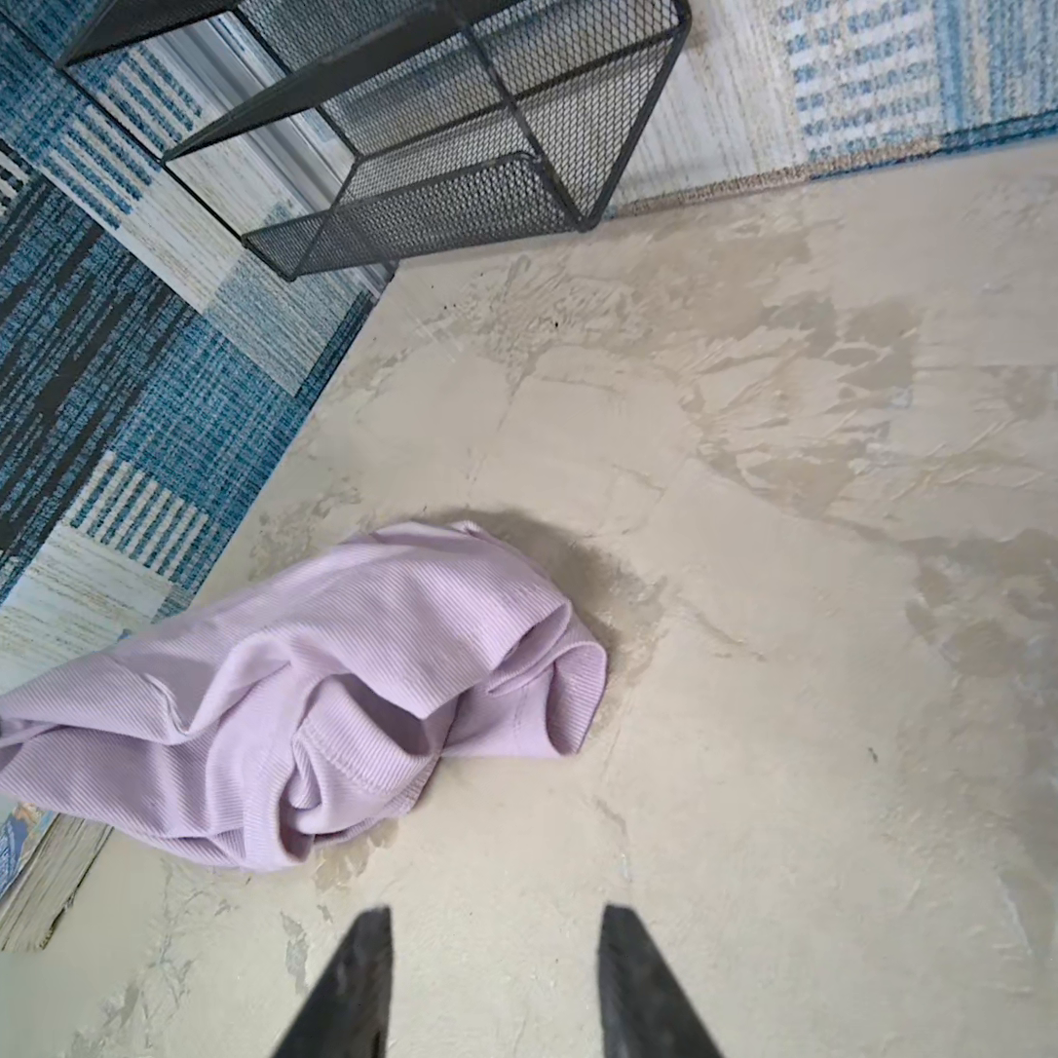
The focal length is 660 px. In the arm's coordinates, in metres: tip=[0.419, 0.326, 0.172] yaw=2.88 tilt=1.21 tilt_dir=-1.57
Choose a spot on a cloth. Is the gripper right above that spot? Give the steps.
Cloth: pixel (261, 728)
Where the gripper would land: (786, 1036)
Gap right in the image ≈ -0.182 m
Gap up in the image ≈ 0.116 m
Image right, in the arm's axes = (cos(yaw), sin(yaw)) = (cos(2.88), sin(2.88)) = (-0.966, 0.259)
Image up, in the arm's axes = (-sin(yaw), cos(yaw)) = (-0.259, -0.966)
Move = gap right × image right + gap up × image up = -0.182 × (-0.966, 0.259) + 0.116 × (-0.259, -0.966) = (0.146, -0.159) m
New position = tip + move = (0.419, 0.326) + (0.146, -0.159) = (0.565, 0.167) m
Length of the move = √(0.146² + (-0.159)²) = 0.216 m
Lined up (within 0.02 m)? 0.216 ≥ 0.02, so no
